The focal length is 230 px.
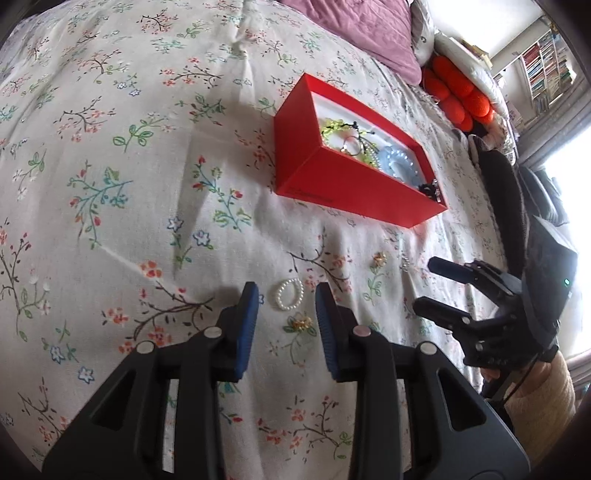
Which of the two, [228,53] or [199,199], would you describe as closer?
[199,199]

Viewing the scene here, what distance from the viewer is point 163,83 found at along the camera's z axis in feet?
0.472

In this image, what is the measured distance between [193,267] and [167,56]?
212mm

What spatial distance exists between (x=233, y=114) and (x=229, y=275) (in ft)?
0.432

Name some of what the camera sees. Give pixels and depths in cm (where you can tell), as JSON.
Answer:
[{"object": "open red box", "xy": [343, 181], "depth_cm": 15.4}, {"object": "small pearl ring", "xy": [289, 294]}]

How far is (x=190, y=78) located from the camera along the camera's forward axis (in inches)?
6.27

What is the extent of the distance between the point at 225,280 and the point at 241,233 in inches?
1.22

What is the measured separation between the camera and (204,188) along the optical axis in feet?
0.432

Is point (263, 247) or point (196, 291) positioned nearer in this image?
point (196, 291)

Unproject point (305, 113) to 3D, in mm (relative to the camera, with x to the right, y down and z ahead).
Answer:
(14, -84, 145)

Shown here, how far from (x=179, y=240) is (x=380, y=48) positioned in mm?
737

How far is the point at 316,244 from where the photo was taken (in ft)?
0.533

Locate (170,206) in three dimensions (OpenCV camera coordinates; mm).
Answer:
(-66, -15, 118)

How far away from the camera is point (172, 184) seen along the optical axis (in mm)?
123

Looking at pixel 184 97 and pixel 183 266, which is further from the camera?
pixel 184 97

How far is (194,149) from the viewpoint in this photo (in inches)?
5.39

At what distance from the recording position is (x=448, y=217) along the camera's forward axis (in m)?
0.328

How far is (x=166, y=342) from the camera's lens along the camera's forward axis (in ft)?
0.305
